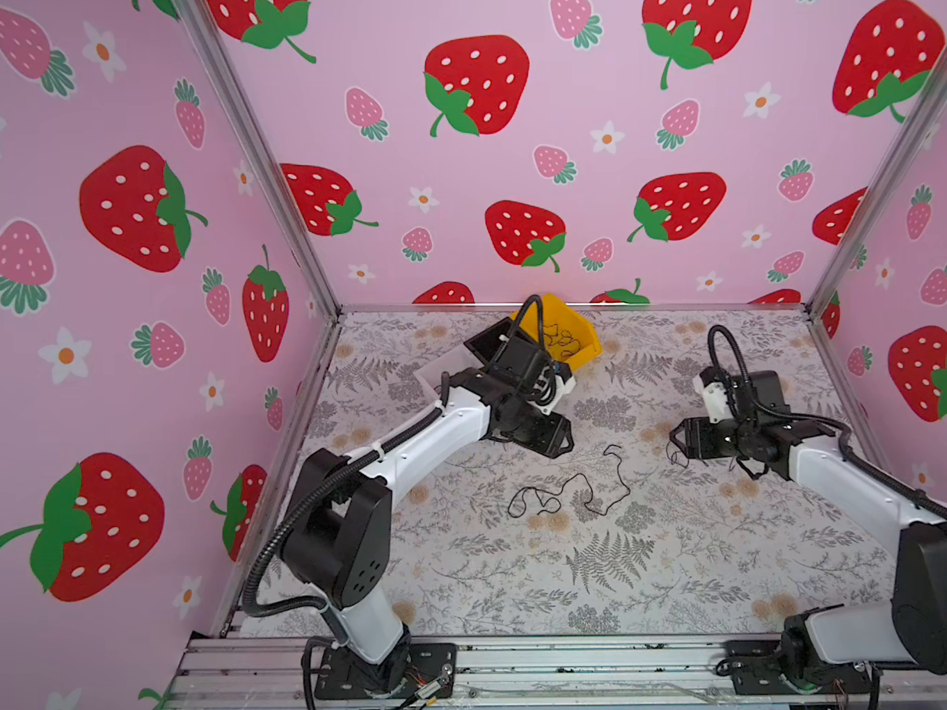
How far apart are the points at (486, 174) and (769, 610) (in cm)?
92.6
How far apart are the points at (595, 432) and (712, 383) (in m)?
0.282
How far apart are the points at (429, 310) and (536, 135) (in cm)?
49.2
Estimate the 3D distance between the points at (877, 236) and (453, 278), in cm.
93.5
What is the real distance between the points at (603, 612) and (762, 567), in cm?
27.8
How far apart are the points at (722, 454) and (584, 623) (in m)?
0.343
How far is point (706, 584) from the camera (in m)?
0.835
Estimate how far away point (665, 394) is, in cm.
108.5
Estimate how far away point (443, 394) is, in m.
0.594
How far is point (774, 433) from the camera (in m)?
0.654
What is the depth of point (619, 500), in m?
0.924
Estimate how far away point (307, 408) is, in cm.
109.1
